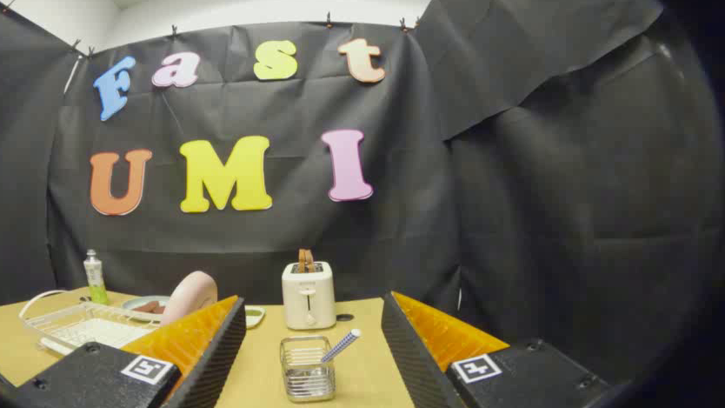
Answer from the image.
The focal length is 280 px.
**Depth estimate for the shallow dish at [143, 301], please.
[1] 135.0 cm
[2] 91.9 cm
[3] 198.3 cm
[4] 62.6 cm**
4

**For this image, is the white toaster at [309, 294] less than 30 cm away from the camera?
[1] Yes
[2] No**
2

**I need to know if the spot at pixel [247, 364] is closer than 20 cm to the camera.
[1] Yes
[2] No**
2

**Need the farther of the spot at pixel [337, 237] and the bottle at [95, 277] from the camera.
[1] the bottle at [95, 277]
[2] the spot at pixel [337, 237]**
2

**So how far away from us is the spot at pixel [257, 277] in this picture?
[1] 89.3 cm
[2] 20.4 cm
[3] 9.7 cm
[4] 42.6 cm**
1

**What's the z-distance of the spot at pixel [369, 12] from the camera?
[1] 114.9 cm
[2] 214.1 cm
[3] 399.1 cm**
1

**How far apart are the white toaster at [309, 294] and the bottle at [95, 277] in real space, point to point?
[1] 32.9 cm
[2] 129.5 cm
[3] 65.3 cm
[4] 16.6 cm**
3

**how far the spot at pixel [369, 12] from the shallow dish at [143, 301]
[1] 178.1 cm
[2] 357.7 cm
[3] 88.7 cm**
1

